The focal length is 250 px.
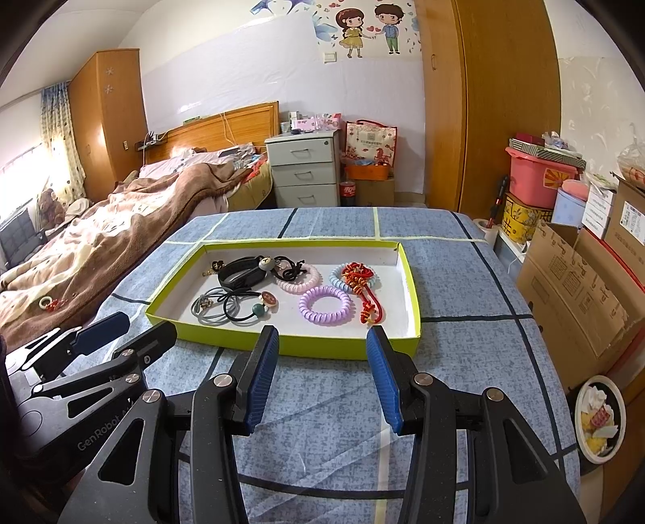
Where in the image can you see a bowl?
(598, 417)

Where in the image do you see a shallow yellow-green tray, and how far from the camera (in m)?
[334, 352], 0.197 m

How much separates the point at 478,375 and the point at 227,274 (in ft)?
1.026

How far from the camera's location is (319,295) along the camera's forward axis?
273mm

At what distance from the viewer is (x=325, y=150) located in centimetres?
126.1

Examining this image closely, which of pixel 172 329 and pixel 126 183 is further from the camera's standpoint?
pixel 126 183

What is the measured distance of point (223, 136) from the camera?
5.364ft

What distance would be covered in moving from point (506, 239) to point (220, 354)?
1.115m

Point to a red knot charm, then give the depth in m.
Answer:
[363,282], 0.263 m

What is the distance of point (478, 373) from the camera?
0.171m

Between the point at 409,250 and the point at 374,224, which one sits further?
the point at 374,224

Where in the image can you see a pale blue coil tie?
(336, 277)

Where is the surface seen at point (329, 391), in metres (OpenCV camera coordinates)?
(0.007, 0.097, 0.181)

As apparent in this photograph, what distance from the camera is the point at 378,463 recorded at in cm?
12.8

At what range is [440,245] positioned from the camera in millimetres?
337

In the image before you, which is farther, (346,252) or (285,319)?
(346,252)

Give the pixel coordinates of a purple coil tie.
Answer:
[324,304]

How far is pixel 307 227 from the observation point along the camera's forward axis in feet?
1.356

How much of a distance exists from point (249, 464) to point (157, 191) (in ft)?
5.192

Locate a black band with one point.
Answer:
(241, 274)

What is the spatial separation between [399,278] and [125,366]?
278mm

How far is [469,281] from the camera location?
0.268 metres

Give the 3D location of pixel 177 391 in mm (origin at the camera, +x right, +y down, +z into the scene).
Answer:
(-131, 110, 180)
